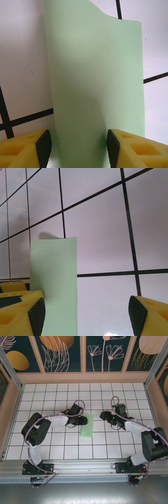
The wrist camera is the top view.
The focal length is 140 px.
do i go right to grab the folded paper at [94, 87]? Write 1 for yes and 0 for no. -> 1
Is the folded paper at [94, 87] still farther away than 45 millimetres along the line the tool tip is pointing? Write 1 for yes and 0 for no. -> 0
